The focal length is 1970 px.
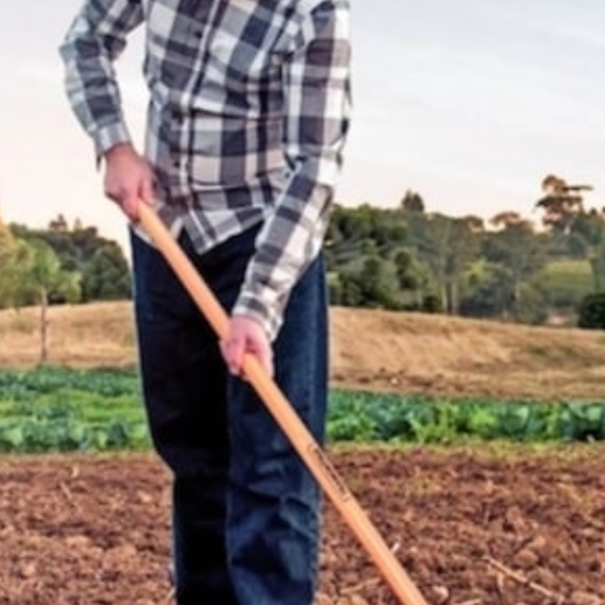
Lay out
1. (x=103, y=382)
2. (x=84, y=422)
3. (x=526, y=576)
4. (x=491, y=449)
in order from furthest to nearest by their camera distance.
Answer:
1. (x=103, y=382)
2. (x=84, y=422)
3. (x=491, y=449)
4. (x=526, y=576)

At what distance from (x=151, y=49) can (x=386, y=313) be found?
8530 millimetres

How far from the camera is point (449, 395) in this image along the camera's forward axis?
473 inches

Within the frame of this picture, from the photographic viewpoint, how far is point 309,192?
3737 millimetres

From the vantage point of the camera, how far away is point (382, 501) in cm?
711

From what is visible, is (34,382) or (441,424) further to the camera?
(34,382)

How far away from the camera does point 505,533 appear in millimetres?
6298

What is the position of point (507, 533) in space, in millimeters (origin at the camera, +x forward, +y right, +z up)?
(6299, 646, -725)

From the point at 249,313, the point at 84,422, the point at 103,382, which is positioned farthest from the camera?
the point at 103,382

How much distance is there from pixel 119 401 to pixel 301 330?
29.8ft

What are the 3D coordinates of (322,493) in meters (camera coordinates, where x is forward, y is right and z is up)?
(4.29, 0.04, -0.41)

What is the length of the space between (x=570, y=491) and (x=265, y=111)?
371 centimetres

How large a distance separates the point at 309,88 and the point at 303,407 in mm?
661

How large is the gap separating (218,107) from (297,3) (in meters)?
0.26

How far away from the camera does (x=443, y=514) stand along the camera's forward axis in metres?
6.77

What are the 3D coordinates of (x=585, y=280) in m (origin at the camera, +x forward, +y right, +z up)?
(13.00, 1.85, 0.15)

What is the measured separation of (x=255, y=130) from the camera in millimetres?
3876

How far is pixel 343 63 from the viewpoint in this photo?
3779 millimetres

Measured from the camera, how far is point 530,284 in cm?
1306

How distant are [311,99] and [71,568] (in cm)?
264

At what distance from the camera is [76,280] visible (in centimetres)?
1435

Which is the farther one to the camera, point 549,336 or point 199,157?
point 549,336

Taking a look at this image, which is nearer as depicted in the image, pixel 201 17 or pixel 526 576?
pixel 201 17
